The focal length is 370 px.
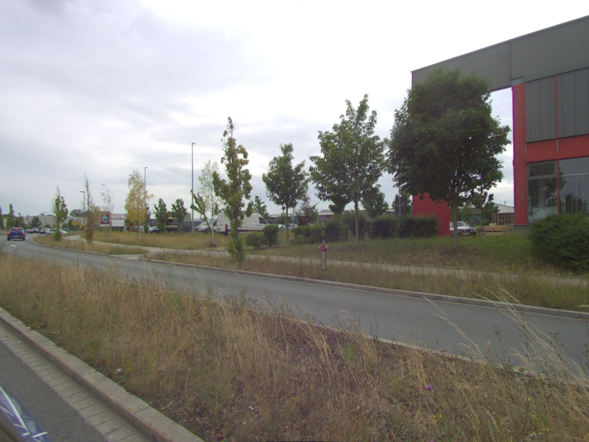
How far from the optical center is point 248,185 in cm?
1532

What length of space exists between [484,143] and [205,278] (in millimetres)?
11466

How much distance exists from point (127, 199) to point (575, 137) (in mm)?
37233

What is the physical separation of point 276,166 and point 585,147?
16789 millimetres

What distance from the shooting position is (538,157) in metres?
20.0

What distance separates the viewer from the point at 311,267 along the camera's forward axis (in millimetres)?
11847

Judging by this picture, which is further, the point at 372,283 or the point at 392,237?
the point at 392,237

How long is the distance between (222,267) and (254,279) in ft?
9.04

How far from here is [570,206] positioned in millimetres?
21585

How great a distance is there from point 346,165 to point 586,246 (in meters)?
10.2

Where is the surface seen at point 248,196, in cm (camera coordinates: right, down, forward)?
(-194, -103, 1560)

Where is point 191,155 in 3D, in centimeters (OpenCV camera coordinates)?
(-1191, -737, 4287)

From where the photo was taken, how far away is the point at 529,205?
2045cm

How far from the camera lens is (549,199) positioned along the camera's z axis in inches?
995

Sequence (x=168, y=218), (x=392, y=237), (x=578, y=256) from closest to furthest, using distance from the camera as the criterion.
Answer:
(x=578, y=256) → (x=392, y=237) → (x=168, y=218)

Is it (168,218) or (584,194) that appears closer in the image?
(584,194)

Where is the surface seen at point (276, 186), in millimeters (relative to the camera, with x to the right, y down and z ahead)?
(-1152, -2109, 23376)

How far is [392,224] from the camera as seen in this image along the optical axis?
78.6ft

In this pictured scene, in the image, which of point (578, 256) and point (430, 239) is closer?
point (578, 256)

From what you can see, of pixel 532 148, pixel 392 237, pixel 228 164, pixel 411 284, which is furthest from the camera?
pixel 392 237

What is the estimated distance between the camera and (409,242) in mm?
19530

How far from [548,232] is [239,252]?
11.7m

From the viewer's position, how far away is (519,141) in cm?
2080
